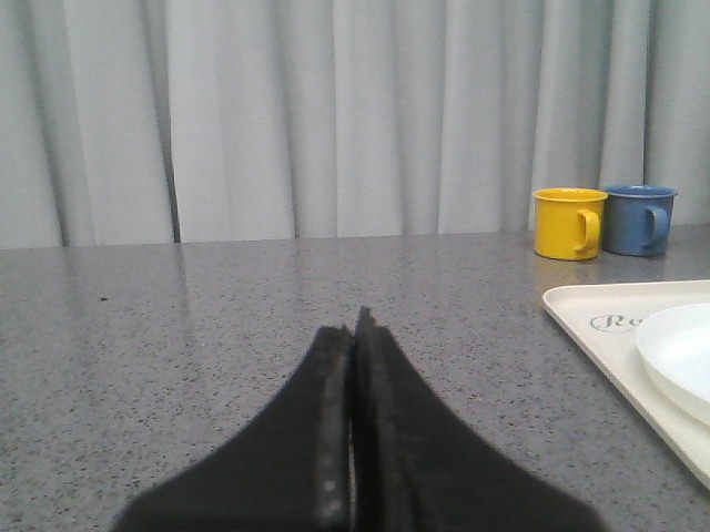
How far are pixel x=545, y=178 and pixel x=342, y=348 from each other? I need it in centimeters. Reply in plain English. The straight-line distance between pixel x=545, y=178 and pixel x=342, y=348 is 65.4 cm.
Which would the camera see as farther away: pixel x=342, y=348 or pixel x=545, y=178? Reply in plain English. Checking pixel x=342, y=348 against pixel x=545, y=178, the farther from the camera turns out to be pixel x=545, y=178.
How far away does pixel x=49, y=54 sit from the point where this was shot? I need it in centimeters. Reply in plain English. The distance between the lens and pixel x=49, y=54 is 67.3 cm.
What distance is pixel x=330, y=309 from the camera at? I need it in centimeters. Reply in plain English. From the viewpoint of this photo, pixel x=330, y=309 is 47.4 cm away.
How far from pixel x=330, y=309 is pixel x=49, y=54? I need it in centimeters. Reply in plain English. The straight-line distance between pixel x=49, y=54 and pixel x=330, y=309 is 49.8 cm.
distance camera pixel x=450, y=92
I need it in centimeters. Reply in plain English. The distance from the camera to pixel x=450, y=92 comes out to 67.9 cm.
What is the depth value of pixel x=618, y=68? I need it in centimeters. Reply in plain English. Along the camera's viewing axis, pixel x=618, y=68 is 68.0 cm out.
